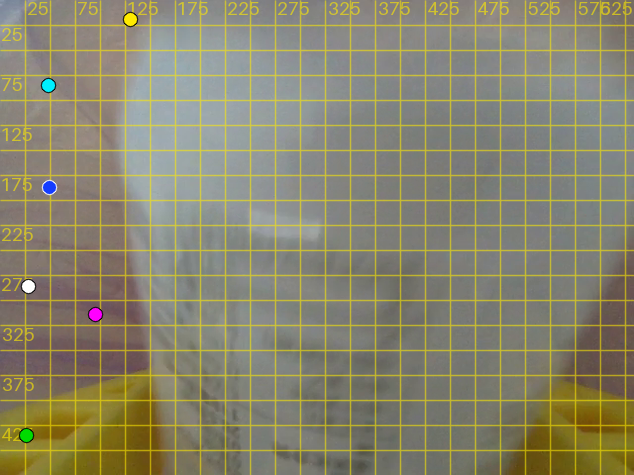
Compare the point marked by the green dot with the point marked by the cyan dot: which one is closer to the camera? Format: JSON {"answer": "point marked by the green dot"}
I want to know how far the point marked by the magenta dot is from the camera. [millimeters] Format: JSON {"answer_mm": 161}
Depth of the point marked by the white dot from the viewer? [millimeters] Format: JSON {"answer_mm": 141}
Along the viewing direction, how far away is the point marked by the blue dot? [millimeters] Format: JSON {"answer_mm": 137}
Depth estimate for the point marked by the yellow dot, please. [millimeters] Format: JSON {"answer_mm": 126}
